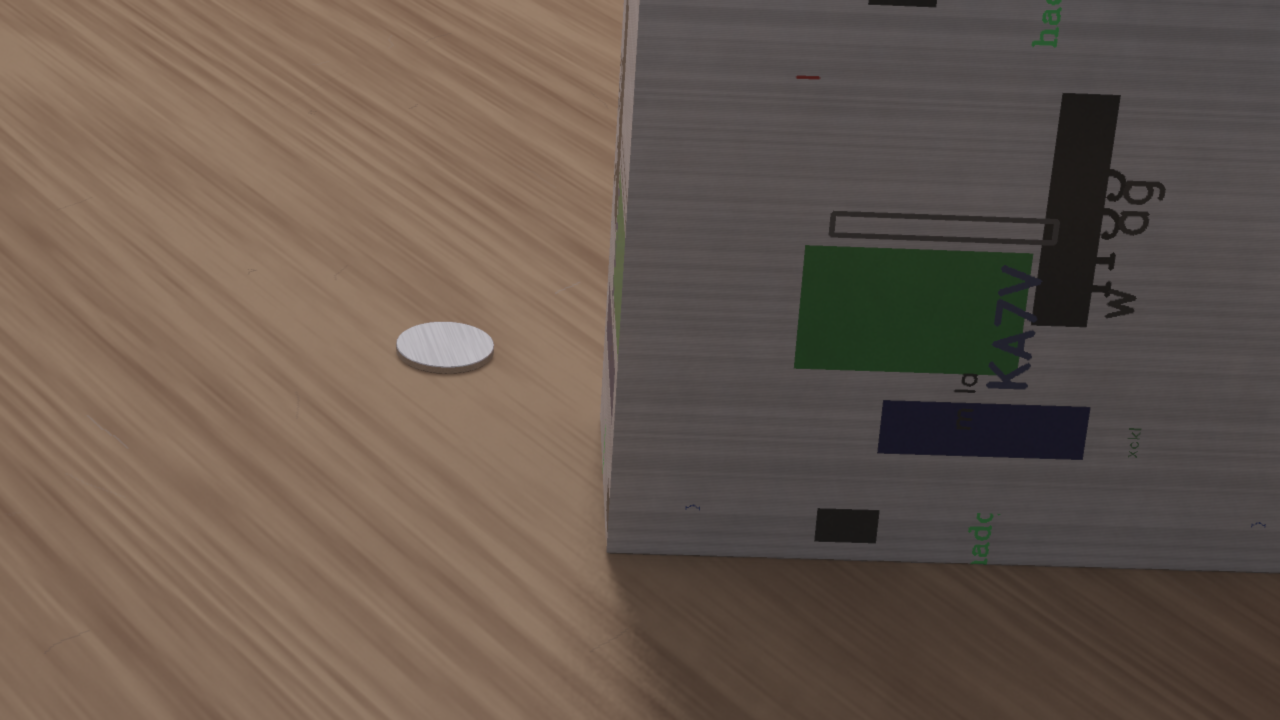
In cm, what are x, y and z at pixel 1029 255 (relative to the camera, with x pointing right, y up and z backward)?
(7.9, 2.1, -56.7)

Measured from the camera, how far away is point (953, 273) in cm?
56.8

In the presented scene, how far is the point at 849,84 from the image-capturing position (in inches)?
21.56

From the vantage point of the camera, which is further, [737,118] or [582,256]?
[582,256]

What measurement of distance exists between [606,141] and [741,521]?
0.224m

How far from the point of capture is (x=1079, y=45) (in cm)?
54.5

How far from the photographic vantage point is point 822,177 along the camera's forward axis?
0.557 m

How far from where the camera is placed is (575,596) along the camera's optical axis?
22.89 inches

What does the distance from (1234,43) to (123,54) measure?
0.393 metres

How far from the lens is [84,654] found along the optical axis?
1.813 ft

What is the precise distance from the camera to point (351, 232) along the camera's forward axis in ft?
2.399

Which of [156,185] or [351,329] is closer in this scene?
[351,329]

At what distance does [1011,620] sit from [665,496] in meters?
0.077

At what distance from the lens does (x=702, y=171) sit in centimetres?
55.5

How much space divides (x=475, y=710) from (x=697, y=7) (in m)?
0.143

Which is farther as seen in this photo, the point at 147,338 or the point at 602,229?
the point at 602,229

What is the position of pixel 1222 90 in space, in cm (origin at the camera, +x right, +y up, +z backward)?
(11.5, 5.3, -55.1)
